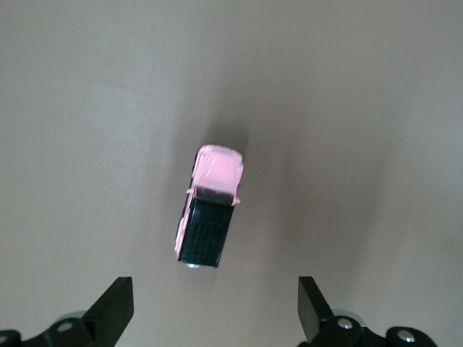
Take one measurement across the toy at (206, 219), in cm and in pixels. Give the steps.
Actual span ≈ 12.8 cm
Edges: (195, 266), (225, 147)
Span in pixels = √((225 − 195)² + (266 − 147)²) = 123 px
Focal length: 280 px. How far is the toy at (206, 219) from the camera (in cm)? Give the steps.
Depth = focal length × actual span / span in pixels = 280 × 12.8 / 123 = 29.1 cm
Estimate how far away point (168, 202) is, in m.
0.32
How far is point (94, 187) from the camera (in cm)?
30.4
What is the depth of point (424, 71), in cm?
33.7
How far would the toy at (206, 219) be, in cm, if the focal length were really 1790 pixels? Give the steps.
Depth = focal length × actual span / span in pixels = 1790 × 12.8 / 123 = 186.3 cm
